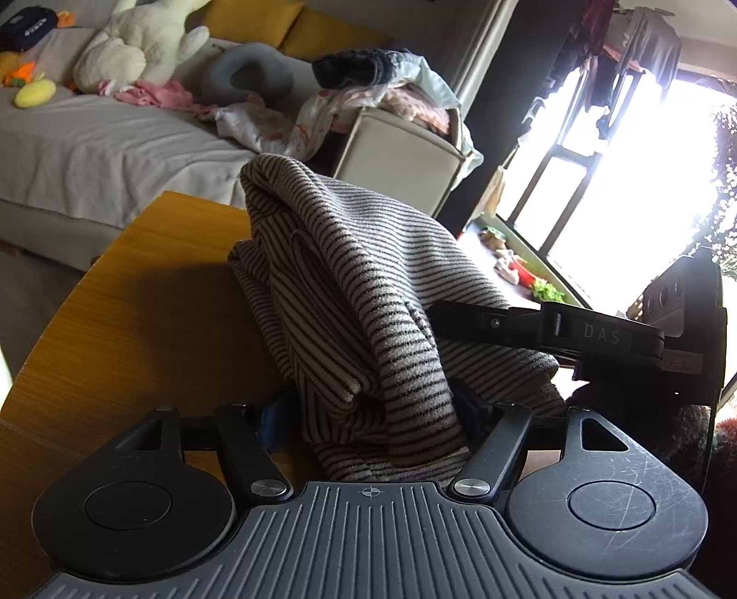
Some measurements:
Query: Please compute the straight-line distance between the point at (548, 236) and the grey sofa at (92, 147).
Result: around 3165 millimetres
Query: What is the depth value of the grey-and-black striped garment at (368, 295)?
Result: around 112 millimetres
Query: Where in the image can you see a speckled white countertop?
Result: No speckled white countertop in view, so I can't say.
Query: The wooden table at (152, 332) and the point at (186, 263): distance?
Result: around 71 millimetres
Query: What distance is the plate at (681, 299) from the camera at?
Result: I can't answer that: there isn't a plate in the photo.
